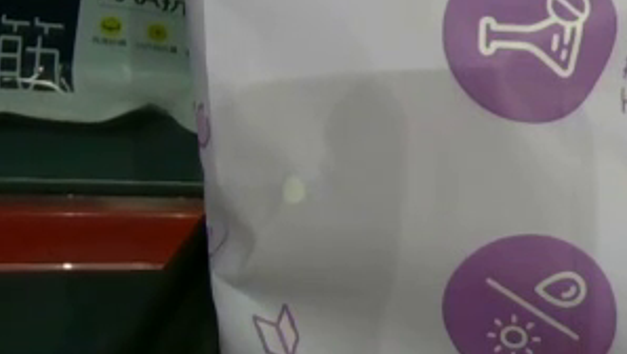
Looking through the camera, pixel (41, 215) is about 13.3 in away.
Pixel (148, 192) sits 13.4 in from the camera.
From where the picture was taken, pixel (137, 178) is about 13.5 in away.
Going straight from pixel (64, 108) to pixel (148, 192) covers 2.0 in.
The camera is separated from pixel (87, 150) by 13.6 in.
